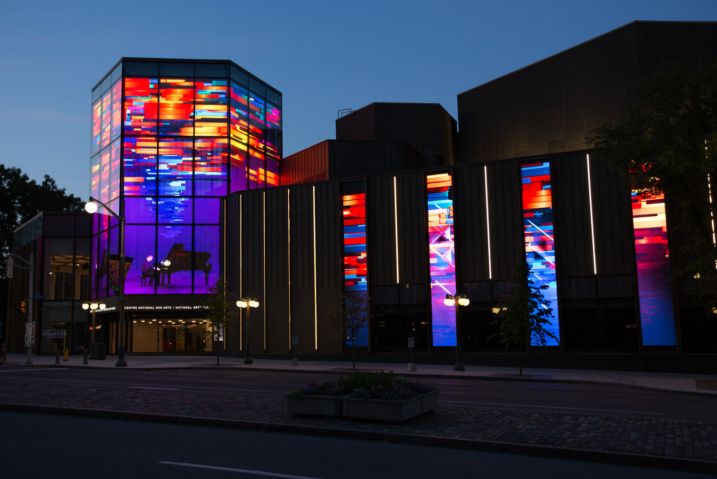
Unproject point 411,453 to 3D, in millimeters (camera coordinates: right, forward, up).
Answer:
(871, 9543, -3516)

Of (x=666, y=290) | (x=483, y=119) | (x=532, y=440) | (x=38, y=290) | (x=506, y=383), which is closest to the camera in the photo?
(x=532, y=440)

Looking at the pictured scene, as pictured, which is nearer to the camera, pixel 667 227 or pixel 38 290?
pixel 667 227

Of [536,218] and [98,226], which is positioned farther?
[98,226]

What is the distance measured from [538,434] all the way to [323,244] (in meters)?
25.2

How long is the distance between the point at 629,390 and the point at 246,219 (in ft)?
82.9

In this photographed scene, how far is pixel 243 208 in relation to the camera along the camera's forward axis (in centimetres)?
3825

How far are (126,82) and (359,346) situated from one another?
30239 mm

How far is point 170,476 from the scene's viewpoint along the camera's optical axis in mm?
7704

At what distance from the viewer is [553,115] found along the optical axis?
3858 centimetres

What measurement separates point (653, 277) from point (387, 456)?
22773 millimetres

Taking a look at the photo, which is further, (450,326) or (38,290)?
(38,290)

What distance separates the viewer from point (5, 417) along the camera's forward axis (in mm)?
12961

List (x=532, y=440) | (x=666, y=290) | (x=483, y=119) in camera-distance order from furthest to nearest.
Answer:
(x=483, y=119)
(x=666, y=290)
(x=532, y=440)

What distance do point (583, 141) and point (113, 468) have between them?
35.1 metres

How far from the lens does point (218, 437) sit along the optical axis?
420 inches

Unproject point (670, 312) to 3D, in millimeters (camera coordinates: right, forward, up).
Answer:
(14577, 27108, -3420)

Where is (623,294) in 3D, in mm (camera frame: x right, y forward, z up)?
(12817, 28055, -2662)

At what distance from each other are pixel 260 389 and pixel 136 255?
30.4 meters

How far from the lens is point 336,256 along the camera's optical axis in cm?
3443

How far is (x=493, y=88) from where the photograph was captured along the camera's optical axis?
4264cm

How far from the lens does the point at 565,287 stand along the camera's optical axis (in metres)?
29.1

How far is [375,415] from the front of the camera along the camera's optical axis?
11751mm
